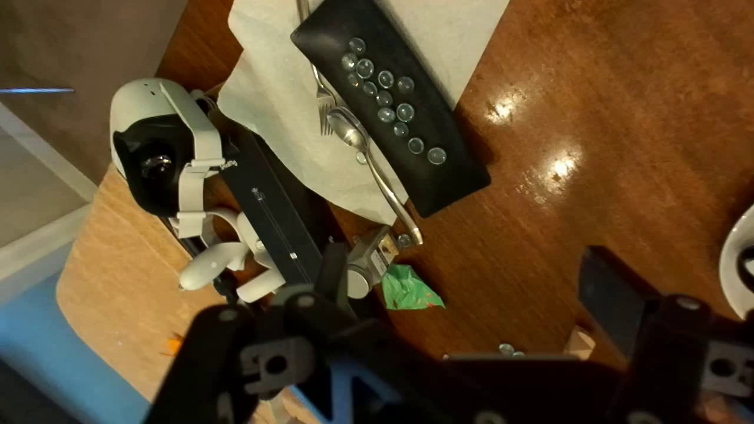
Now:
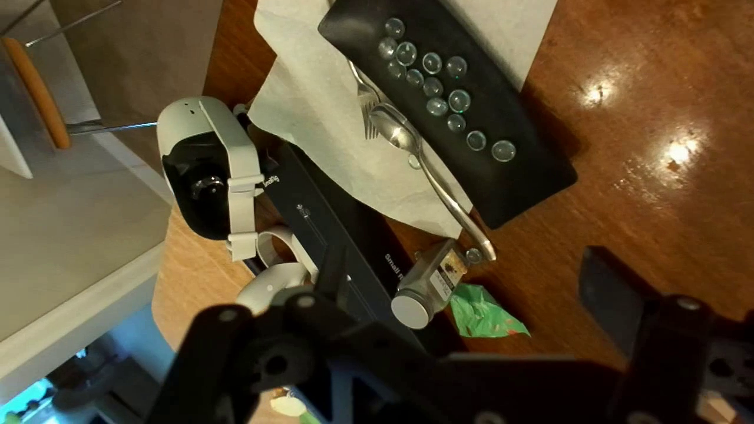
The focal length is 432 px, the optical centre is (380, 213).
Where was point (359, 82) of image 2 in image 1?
[320, 86]
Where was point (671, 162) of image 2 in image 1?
[555, 175]
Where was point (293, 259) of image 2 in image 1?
[236, 239]
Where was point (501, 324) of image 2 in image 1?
[422, 298]
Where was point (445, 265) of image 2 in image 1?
[382, 246]
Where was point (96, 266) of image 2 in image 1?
out of view
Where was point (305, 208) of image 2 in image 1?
[260, 191]
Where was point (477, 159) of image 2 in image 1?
[415, 161]
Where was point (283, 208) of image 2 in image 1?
[237, 190]
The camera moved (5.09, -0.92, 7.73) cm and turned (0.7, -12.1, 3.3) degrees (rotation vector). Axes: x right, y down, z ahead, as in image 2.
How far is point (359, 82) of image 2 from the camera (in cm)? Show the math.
Same point in image 1: (320, 86)
Lens distortion: small
Corrected for the turn = (320, 86) rotated by (-0.7, 12.1, -3.3) degrees = (405, 94)
Shift in x = 405 - 359 = 46 px
Pixels from centre = 405 - 380 = 25 px
Depth = (focal length * move right - pixels from centre * move ahead) / shift = (432 * 5.09 - 25 * 7.73) / 46 = (2198.88 - 193.25) / 46 = 2005.63 / 46 = 43.6 cm
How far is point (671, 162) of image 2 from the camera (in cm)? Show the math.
Same point in image 1: (555, 175)
Lens distortion: small
Corrected for the turn = (555, 175) rotated by (-0.7, 12.1, -3.3) degrees = (670, 162)
Shift in x = 670 - 671 = -1 px, too small to triangulate
Depth: about 34.4 cm
